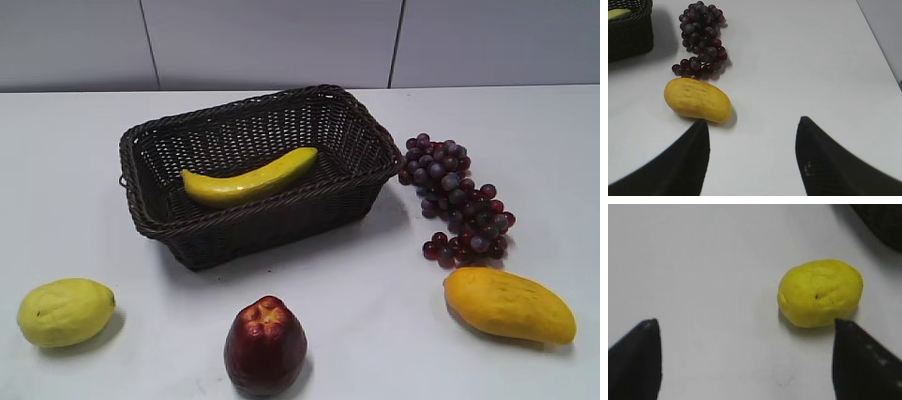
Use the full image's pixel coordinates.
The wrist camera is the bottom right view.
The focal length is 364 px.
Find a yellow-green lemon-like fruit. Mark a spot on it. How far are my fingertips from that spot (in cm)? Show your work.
Where the fingertips would meet: at (747, 348), depth ≈ 12.0 cm
Yellow-green lemon-like fruit: at (821, 292), depth ≈ 32.5 cm
Forward = object depth − fingertip depth = 32.5 − 12.0 = 20.5 cm
Right of the fingertips ≈ 7.0 cm
Down from the fingertips ≈ 0.6 cm
Straight-line distance = √(forward² + right² + down²) = √(20.5² + 7.0² + 0.6²) = 21.7 cm
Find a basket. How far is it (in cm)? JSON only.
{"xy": [887, 207], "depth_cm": 36.3}
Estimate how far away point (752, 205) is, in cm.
46.7
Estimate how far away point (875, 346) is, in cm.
9.8
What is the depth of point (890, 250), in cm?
42.0
